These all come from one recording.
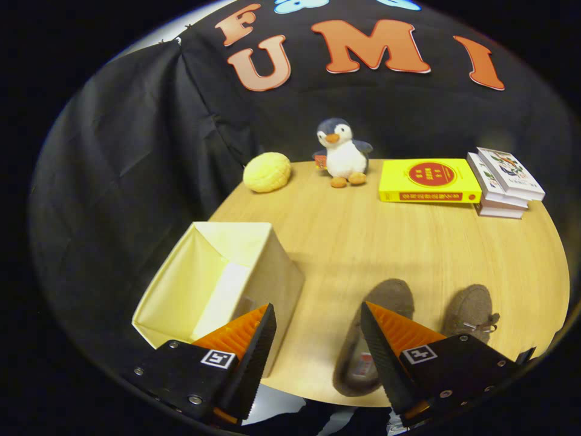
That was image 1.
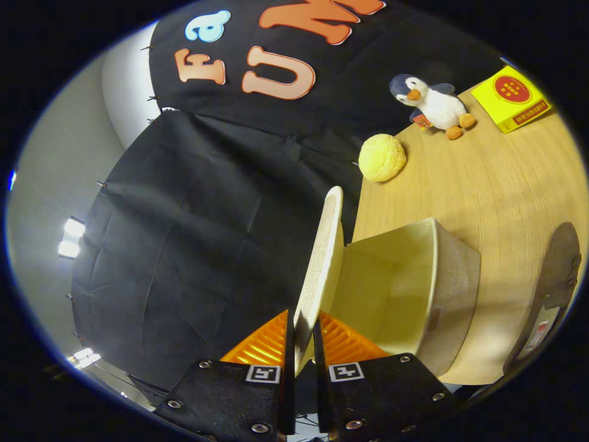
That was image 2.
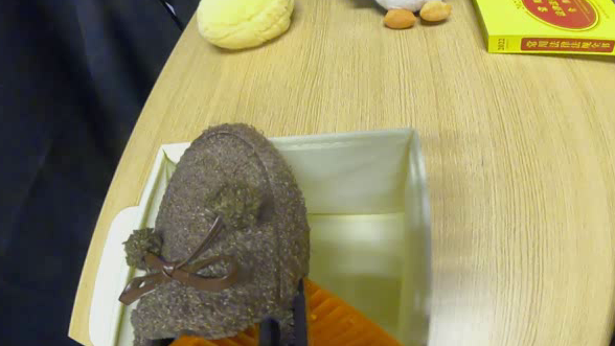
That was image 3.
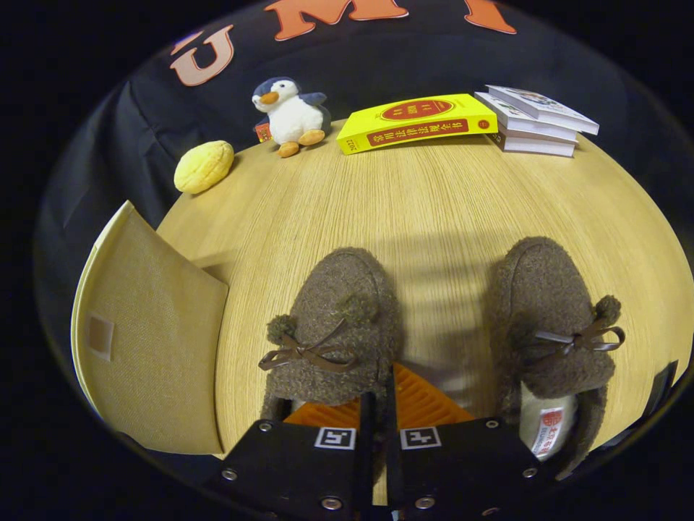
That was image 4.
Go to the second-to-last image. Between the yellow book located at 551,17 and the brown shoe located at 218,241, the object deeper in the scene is the yellow book.
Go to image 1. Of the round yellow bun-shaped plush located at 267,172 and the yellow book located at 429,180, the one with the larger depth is the round yellow bun-shaped plush.
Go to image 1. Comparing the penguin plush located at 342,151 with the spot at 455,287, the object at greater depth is the penguin plush located at 342,151.
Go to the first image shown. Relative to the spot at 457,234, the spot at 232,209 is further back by 36 cm.
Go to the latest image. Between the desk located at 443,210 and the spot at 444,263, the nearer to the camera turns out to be the spot at 444,263.
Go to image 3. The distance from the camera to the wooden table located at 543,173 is 33 cm.
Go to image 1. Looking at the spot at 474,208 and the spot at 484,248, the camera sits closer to the spot at 484,248.
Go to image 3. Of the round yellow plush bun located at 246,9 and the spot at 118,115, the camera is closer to the round yellow plush bun located at 246,9.
